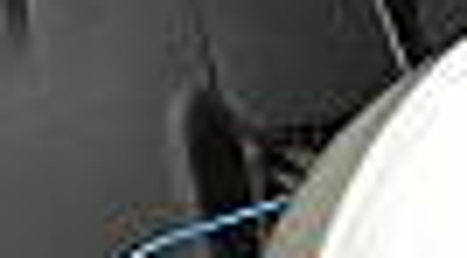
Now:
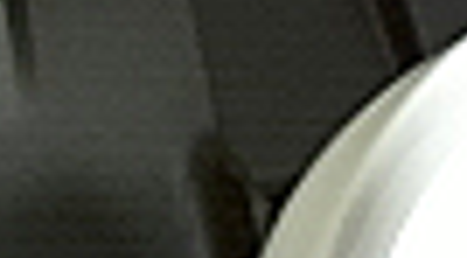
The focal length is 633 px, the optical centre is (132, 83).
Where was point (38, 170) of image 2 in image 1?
[30, 119]
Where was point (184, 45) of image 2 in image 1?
out of view
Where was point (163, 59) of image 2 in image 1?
[156, 11]
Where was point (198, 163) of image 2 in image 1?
[190, 114]
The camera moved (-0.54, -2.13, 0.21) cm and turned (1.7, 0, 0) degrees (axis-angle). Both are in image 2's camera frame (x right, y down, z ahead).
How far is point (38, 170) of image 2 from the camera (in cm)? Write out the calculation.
Same point in image 1: (30, 119)
Lens distortion: small
Corrected for the turn = (30, 119) rotated by (-1.7, 0, 0) degrees = (30, 138)
Parallax in y = 138 − 170 = -32 px
Pixels from centre = 138 − 83 = 55 px
Depth = (focal length × move down − pixels from centre × move ahead) / parallax = (633 × (-2.13) − 55 × 0.21) / (-32) = (-1348.29 − 11.55) / (-32) = -1359.84 / (-32) = 42.5 cm
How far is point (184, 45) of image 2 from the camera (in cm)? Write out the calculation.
Same point in image 1: out of view, so can't triangulate
Depth ≈ 46.7 cm
